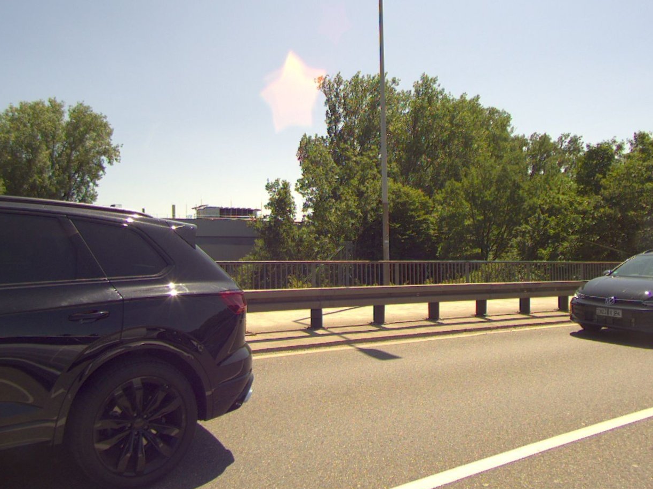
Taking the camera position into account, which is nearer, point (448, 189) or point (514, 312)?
point (514, 312)

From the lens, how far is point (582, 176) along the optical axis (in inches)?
1314

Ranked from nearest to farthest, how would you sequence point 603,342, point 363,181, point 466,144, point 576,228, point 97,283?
1. point 97,283
2. point 603,342
3. point 576,228
4. point 363,181
5. point 466,144

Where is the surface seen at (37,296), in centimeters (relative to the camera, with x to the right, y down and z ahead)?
(-163, 28, 282)

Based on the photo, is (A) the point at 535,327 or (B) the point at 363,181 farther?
(B) the point at 363,181

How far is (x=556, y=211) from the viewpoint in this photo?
37.0m

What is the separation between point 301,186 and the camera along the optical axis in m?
43.9

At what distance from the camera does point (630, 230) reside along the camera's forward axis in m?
28.8

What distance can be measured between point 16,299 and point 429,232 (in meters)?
46.7

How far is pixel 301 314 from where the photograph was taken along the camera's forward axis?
9586 millimetres

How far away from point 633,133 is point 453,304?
91.0 feet

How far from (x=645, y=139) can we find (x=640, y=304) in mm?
28746

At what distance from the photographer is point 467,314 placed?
10.4m

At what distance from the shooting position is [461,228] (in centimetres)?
4491

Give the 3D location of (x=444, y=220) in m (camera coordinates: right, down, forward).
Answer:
(9.70, -1.92, 45.19)

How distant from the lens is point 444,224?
46856 millimetres

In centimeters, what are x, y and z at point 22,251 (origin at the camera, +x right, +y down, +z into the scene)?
(-169, 4, 276)

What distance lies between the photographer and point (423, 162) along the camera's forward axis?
227ft

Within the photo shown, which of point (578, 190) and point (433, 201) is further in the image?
point (433, 201)

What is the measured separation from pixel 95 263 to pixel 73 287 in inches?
60.1

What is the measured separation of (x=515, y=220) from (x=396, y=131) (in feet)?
77.9

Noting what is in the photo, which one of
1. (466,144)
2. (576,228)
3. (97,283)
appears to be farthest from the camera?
(466,144)

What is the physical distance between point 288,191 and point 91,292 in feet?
140
